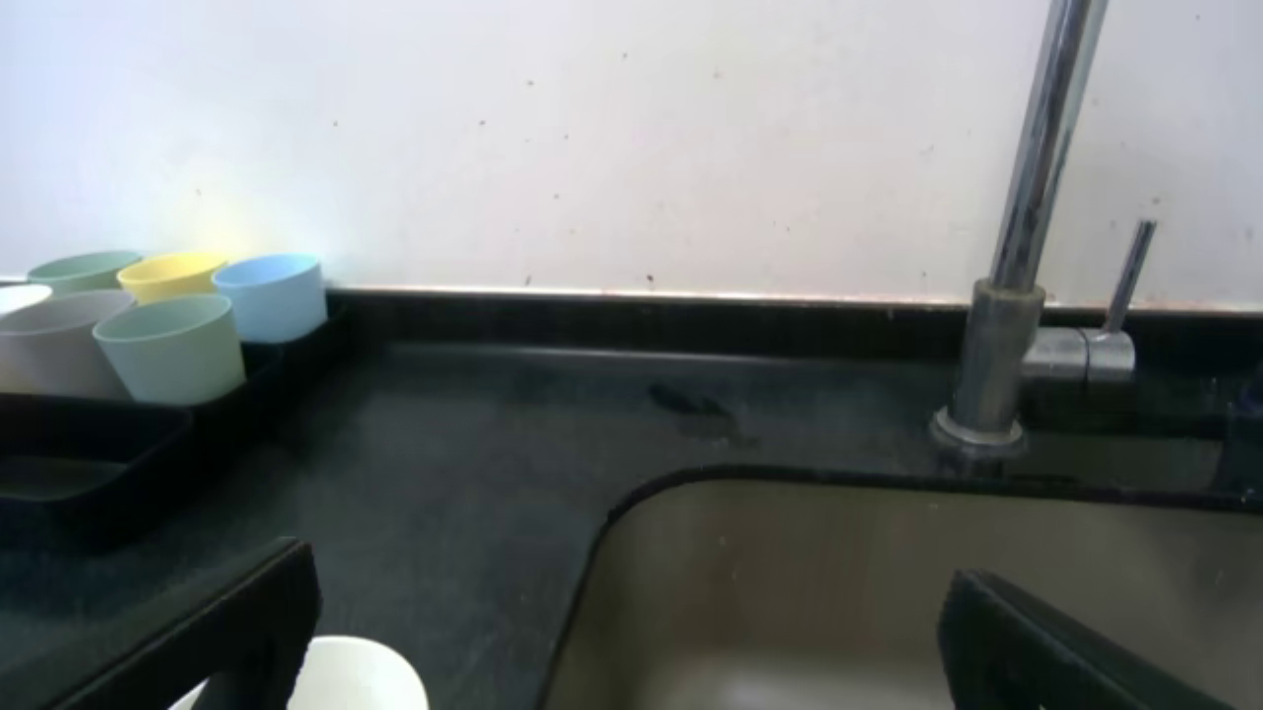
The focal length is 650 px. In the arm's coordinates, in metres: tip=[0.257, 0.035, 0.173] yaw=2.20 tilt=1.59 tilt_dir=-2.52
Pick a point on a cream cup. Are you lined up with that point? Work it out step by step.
Cream cup: at (368, 677)
Spot straight below the gripper: below the picture
Offset right in the picture ≈ -0.080 m
Offset up in the picture ≈ 0.047 m
Picture right, in the arm's axes = (cos(yaw), sin(yaw)) = (cos(2.20), sin(2.20)) = (-0.589, 0.808)
Picture up, in the arm's axes = (-sin(yaw), cos(yaw)) = (-0.808, -0.589)
Move = offset right * picture right + offset up * picture up = -0.080 * (-0.589, 0.808) + 0.047 * (-0.808, -0.589) = (0.009, -0.092) m
Goal = tip + move = (0.257, 0.035) + (0.009, -0.092) = (0.266, -0.057) m
Length of the move = sqrt(0.009^2 + (-0.092)^2) = 0.092 m
Lined up (within 0.02 m)? 0.092 >= 0.02, so no
